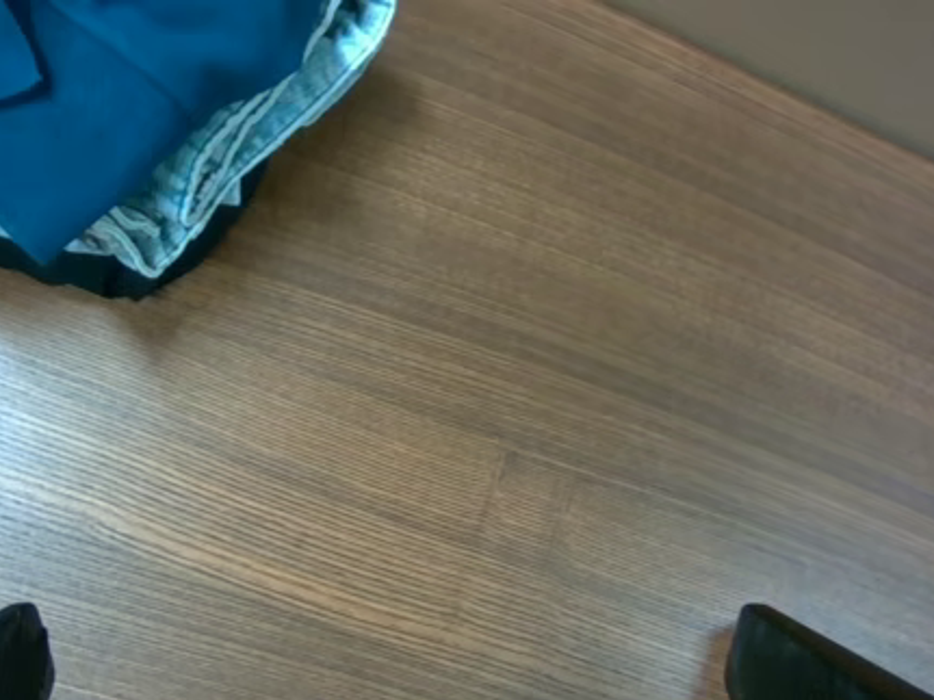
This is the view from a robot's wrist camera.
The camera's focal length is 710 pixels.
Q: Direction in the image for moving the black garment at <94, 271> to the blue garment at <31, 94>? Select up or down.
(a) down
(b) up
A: (b)
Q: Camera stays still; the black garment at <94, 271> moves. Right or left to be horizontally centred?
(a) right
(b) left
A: (a)
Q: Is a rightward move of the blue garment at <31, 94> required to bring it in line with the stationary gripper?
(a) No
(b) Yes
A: (b)
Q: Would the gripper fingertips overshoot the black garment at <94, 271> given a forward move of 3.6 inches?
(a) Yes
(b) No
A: (b)
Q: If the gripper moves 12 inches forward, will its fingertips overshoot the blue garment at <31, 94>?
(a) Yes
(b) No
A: (a)
